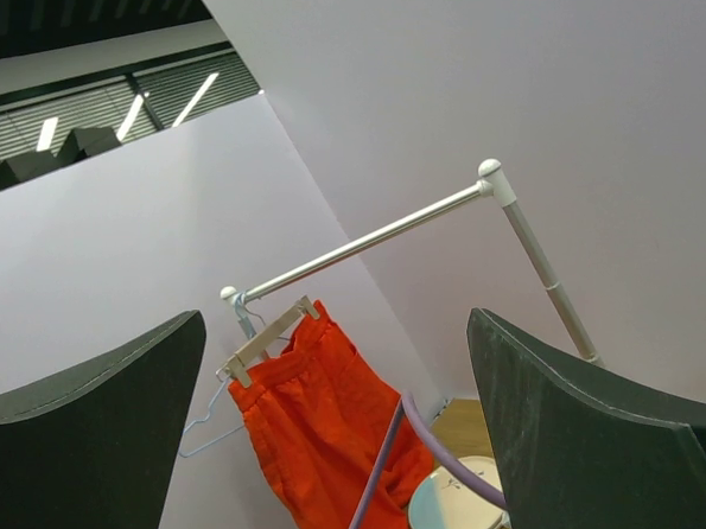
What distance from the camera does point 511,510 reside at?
0.112 m

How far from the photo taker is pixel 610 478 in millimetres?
68

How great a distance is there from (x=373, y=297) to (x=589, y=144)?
658 mm

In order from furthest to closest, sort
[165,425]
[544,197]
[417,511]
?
[417,511] → [544,197] → [165,425]

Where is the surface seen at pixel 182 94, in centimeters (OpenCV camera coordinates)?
(-121.0, -120.4, 326.3)

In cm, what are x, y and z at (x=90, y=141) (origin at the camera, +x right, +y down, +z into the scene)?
(-122.1, -57.2, 214.1)

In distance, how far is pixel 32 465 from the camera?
7.1 cm

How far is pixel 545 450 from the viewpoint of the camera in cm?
9.1

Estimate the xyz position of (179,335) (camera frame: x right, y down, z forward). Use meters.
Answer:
(-0.049, 0.020, 0.130)

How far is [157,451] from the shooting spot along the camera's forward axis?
11.4cm

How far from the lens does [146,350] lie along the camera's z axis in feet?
0.361

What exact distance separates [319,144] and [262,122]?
0.510ft

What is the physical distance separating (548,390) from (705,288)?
79.6cm

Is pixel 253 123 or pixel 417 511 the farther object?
pixel 253 123

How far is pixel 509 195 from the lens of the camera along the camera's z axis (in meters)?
0.612

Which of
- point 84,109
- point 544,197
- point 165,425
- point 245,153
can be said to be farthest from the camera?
point 84,109

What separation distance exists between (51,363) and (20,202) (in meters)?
0.290

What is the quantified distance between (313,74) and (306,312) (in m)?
0.524

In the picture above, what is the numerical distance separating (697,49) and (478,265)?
51.8cm

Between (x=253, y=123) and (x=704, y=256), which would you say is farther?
(x=253, y=123)

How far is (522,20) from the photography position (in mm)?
685

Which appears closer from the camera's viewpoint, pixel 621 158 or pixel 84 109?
pixel 621 158

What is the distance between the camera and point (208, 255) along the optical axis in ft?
3.260
